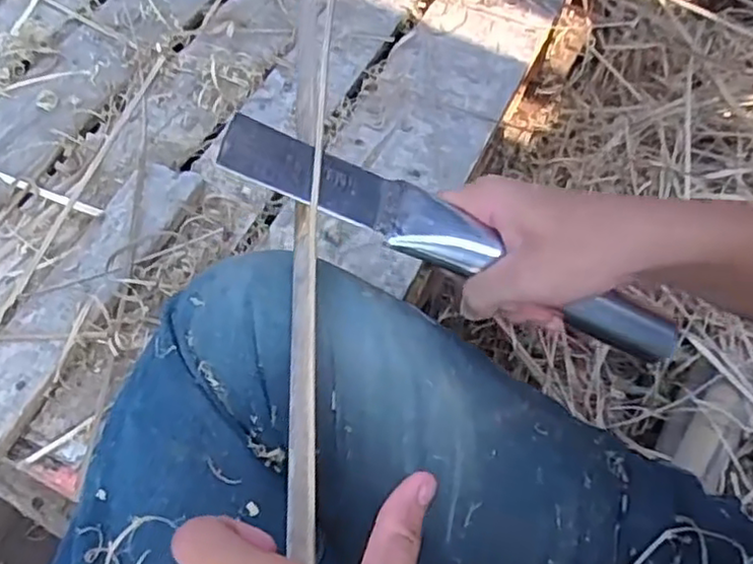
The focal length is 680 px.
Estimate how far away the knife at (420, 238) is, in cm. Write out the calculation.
Opposite edges: (224, 133), (676, 343)
Actual size across the view ≈ 26.7 cm
Size in the image = √((676 − 224)² + (343 − 133)²) = 498 px
Distance from the camera = focal length × actual size / size in the image = 680 × 26.7 / 498 = 36.5 cm
